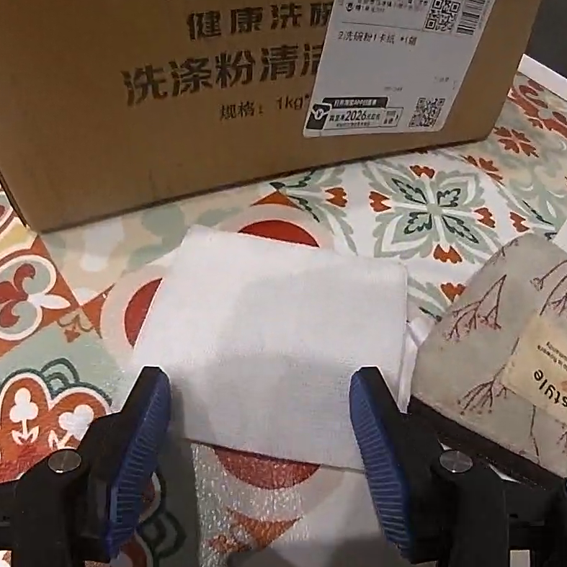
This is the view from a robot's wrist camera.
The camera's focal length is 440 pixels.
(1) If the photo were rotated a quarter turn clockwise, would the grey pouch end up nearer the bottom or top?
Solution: bottom
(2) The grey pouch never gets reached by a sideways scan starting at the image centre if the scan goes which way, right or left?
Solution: left
